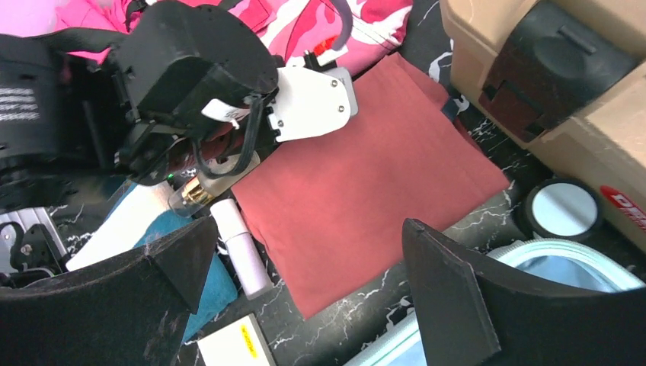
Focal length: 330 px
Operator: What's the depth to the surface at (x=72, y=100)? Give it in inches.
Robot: 6.6 in
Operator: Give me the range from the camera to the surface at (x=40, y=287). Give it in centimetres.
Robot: 7.2 cm
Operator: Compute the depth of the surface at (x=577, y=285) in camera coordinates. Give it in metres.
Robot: 0.244 m
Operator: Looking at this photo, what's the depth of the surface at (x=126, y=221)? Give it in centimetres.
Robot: 40.4 cm
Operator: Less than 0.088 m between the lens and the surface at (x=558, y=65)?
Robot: No
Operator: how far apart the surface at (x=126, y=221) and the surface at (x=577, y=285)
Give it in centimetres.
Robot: 46.2 cm
